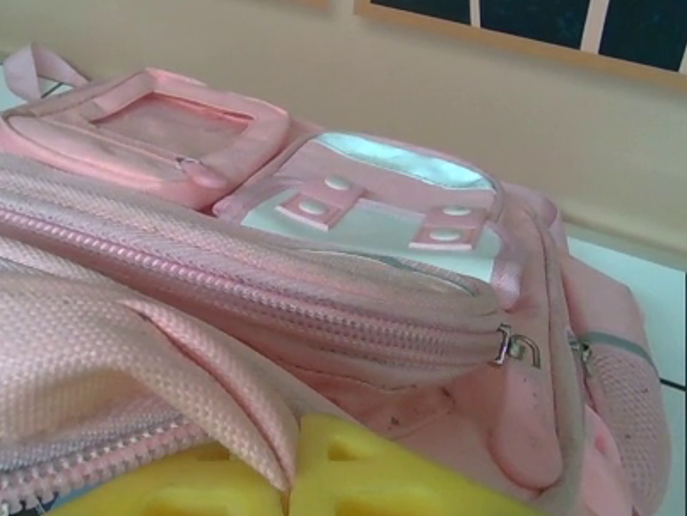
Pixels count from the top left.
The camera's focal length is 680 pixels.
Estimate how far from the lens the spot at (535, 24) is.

428 mm.

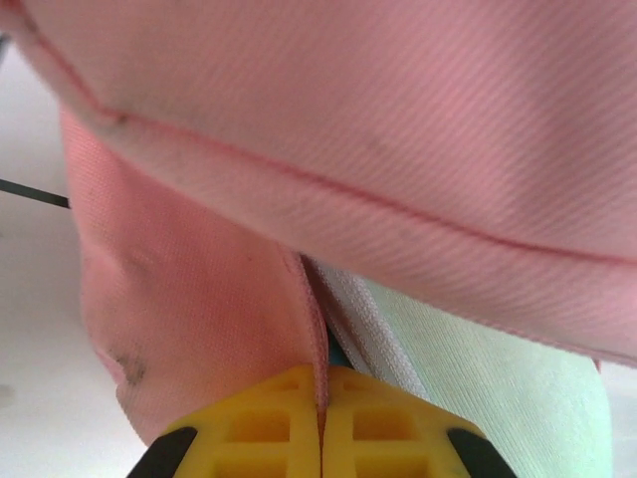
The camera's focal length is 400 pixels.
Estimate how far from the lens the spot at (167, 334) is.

108 mm.

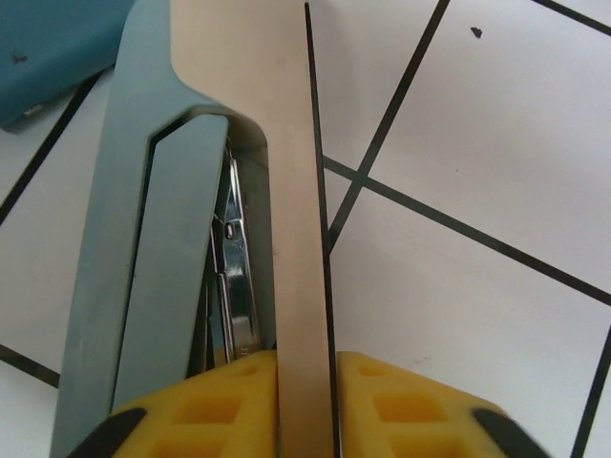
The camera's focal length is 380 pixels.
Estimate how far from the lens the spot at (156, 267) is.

88 mm.

